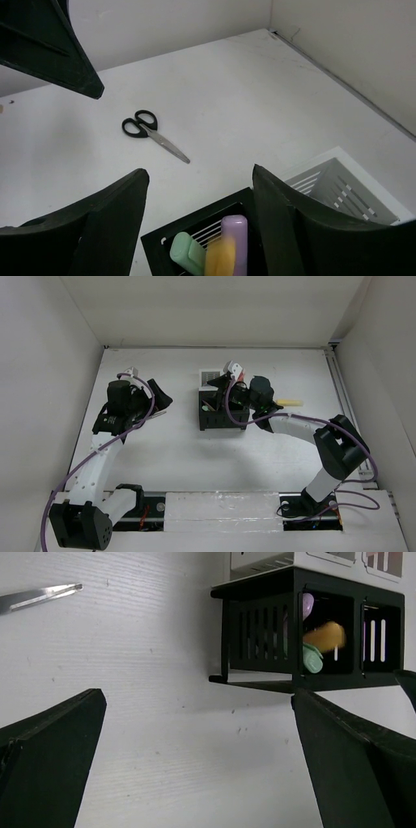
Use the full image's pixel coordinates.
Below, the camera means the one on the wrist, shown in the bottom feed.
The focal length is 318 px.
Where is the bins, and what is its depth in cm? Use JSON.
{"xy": [306, 576], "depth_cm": 27.4}
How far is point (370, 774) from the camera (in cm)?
7.9
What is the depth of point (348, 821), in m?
0.09
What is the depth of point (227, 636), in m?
0.37
